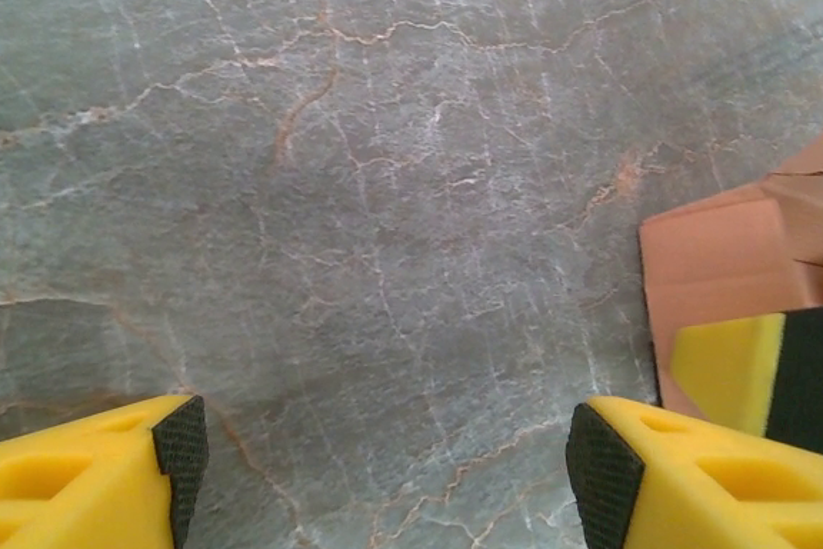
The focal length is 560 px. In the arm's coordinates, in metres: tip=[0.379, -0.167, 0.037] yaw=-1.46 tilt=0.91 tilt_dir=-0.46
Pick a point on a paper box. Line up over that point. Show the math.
Paper box: at (712, 263)
Going straight down, the gripper lands at: (317, 414)
Offset right in the picture ≈ 0.115 m
Offset up in the picture ≈ 0.038 m
Picture right, in the arm's axes = (cos(yaw), sin(yaw)) = (cos(-1.46), sin(-1.46)) = (0.111, -0.994)
Picture up, in the arm's axes = (-sin(yaw), cos(yaw)) = (0.994, 0.111)
Move = offset right × picture right + offset up × picture up = 0.115 × (0.111, -0.994) + 0.038 × (0.994, 0.111) = (0.051, -0.110) m
Target = tip + move = (0.379, -0.167) + (0.051, -0.110) = (0.430, -0.277) m
Distance to move = √(0.051² + (-0.110)²) = 0.121 m
Lined up before moving (within 0.02 m)? 0.121 ≥ 0.02, so no
